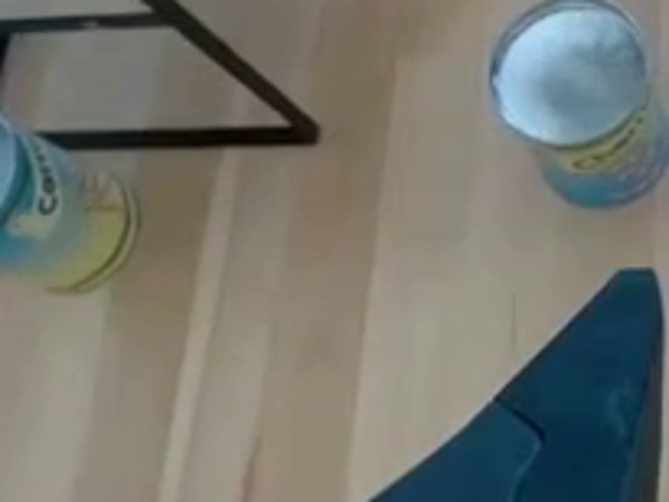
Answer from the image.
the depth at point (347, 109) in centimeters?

57.1 cm

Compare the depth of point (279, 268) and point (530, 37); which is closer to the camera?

Point (530, 37)

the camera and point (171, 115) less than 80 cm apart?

Yep

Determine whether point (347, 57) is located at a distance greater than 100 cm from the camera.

Nope

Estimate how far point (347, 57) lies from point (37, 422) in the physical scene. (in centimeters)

24.0 cm

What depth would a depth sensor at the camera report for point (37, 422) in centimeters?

59.1 cm

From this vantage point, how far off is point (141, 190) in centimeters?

60.6 cm

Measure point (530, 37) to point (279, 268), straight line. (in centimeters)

19.5 cm

